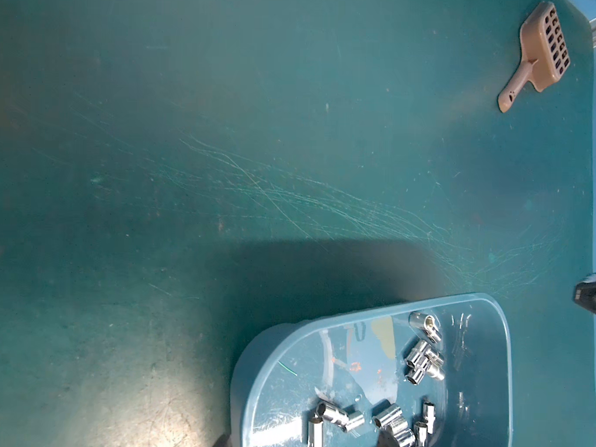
Tell me how much farther the gripper must advance to line up with the long chromed socket at (314, 424). Use mm.
82 mm
Sideways distance, fingertips to the long chromed socket at (314, 424)? Use mm.
right 6 mm
